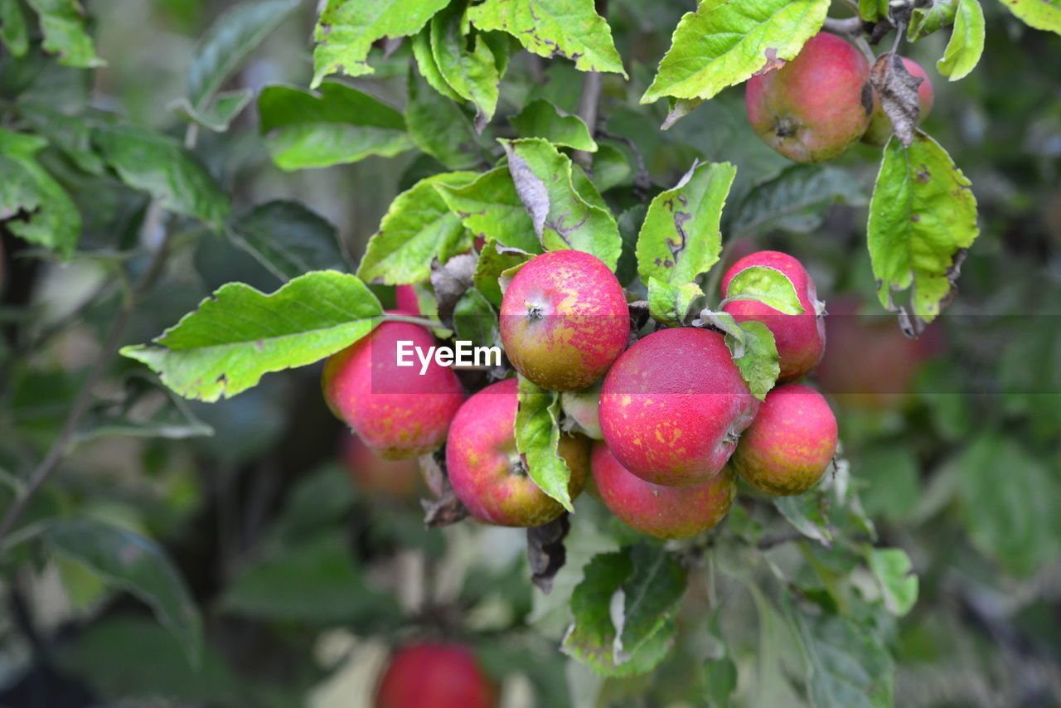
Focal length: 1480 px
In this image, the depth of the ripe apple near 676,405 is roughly fifty centimetres.
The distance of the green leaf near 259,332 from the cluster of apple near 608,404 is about fifteen centimetres.
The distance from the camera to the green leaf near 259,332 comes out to fifty-seven centimetres.
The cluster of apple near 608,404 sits fifty-one centimetres from the camera.
